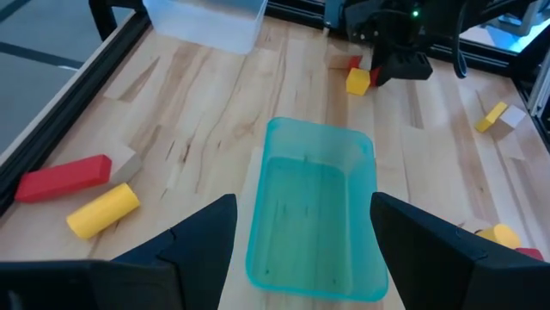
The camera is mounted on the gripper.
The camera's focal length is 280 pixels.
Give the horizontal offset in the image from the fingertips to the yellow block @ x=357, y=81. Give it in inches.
4.8 inches right to line up with the yellow block @ x=357, y=81.
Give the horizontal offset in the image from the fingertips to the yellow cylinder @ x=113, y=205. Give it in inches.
6.9 inches left to line up with the yellow cylinder @ x=113, y=205.
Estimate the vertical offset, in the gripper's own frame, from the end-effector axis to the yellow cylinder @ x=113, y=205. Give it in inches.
For the arm to point straight at the yellow cylinder @ x=113, y=205, its up/down shift in the gripper's frame is 3.3 inches down.
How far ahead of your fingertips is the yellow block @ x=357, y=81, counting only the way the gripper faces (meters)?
0.379 meters forward.
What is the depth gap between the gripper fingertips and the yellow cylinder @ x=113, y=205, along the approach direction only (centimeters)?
Approx. 14.8 centimeters.
